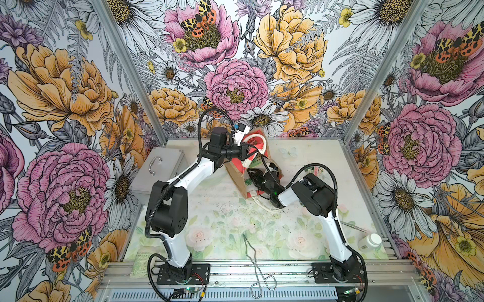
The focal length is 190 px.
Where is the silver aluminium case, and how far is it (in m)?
(171, 162), 0.914 m
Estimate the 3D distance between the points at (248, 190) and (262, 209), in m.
0.118
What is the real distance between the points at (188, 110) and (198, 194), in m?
0.493
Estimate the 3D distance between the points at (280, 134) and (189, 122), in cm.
58.5
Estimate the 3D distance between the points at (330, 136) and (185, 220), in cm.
108.8
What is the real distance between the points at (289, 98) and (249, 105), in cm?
22.7
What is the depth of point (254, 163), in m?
1.065
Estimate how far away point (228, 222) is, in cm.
89.3
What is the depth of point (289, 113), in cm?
112.9
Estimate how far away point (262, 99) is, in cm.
105.9
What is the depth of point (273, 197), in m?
0.862
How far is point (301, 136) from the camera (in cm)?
128.2
